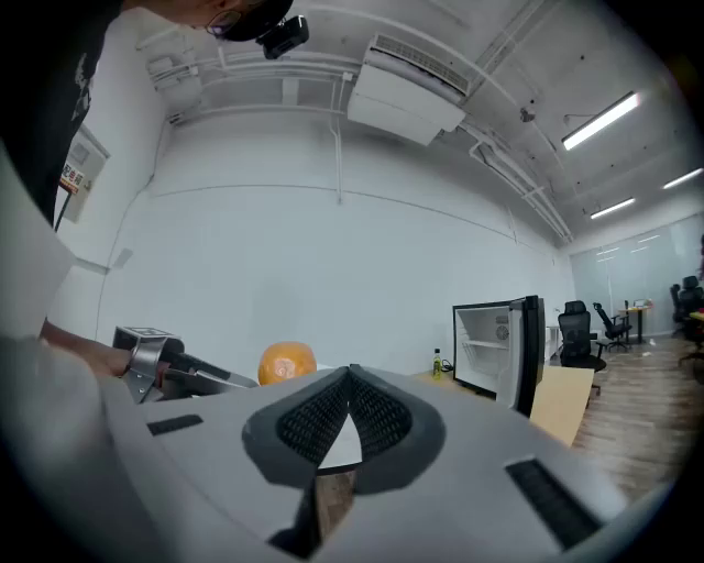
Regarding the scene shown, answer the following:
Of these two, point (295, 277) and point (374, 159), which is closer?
point (295, 277)

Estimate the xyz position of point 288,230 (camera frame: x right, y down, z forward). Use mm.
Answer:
(-393, -311, 955)

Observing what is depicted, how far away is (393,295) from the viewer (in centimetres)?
107.7

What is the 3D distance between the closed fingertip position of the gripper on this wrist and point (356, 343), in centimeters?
90.9

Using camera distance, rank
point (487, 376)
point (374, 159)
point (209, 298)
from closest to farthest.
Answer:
1. point (487, 376)
2. point (209, 298)
3. point (374, 159)

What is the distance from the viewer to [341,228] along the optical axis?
1055 millimetres

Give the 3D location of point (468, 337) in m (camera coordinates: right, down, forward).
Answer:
(0.679, 0.331, 0.841)

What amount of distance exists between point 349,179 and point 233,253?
37.43 inches

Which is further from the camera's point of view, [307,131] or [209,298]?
[307,131]

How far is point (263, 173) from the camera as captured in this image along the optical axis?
3.158ft

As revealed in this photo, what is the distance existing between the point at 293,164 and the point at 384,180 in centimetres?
72.8

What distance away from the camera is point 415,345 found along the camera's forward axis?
41.81 inches

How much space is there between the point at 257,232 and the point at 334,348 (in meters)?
0.825

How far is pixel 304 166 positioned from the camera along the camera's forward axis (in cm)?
105.4

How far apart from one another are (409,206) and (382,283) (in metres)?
0.715

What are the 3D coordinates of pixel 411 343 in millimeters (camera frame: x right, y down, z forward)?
(401, 427, 1058)

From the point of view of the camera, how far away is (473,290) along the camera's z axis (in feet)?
4.348

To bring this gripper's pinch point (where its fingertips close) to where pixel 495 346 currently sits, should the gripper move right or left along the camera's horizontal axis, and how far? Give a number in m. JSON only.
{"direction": "right", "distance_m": 0.751}

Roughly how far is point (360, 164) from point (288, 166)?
1.873ft

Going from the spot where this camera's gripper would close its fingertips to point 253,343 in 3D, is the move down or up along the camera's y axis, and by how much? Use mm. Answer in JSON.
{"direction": "down", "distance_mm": 289}

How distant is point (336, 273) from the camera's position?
0.994 metres

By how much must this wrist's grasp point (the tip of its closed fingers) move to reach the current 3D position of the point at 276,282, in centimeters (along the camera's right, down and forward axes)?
(-42.4, -4.8, 78.2)

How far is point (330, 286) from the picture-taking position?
97.0cm

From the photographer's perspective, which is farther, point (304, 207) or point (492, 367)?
point (304, 207)

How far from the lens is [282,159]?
1.016 m

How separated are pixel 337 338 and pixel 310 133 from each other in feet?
5.362

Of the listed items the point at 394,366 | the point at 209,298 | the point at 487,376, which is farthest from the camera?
the point at 394,366
